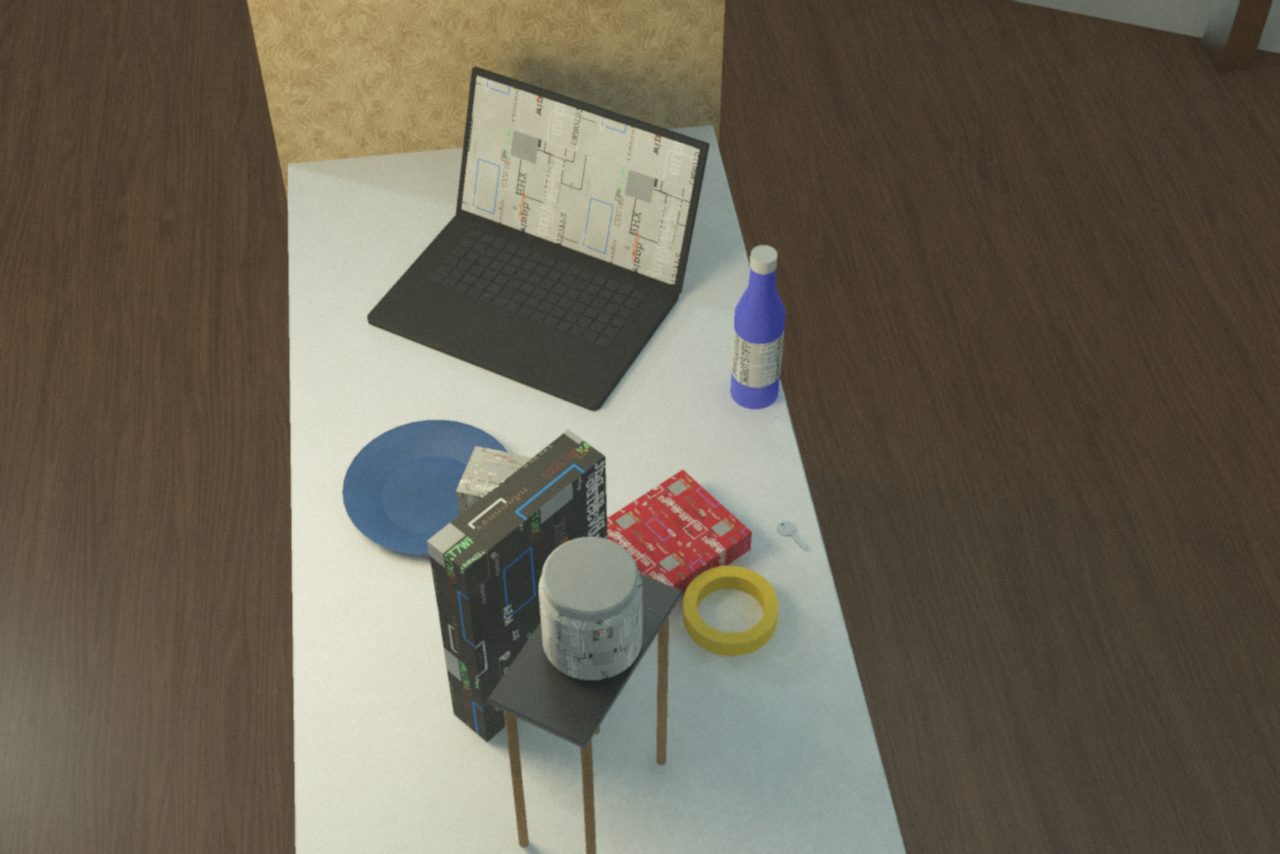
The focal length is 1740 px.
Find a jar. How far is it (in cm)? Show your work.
Location: (591, 608)
Edge pixels: (590, 537), (590, 679)
Apparent span = 679 - 537 = 142 px
Physical span ~ 12.6 cm
Depth = focal length * physical span / apparent span = 1740 * 12.6 / 142 = 154.4 cm
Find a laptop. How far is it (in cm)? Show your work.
Location: (553, 242)
Edge pixels: (497, 374), (600, 108)
Apparent span = sqrt((600 - 497)**2 + (374 - 108)**2) = 285 px
Physical span ~ 36.2 cm
Depth = focal length * physical span / apparent span = 1740 * 36.2 / 285 = 221.0 cm
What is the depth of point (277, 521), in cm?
298.9
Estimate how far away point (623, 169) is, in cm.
221.4
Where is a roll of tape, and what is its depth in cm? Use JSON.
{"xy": [725, 639], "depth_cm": 188.2}
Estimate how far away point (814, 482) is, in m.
3.04
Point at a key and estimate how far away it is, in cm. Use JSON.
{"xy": [790, 532], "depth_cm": 200.5}
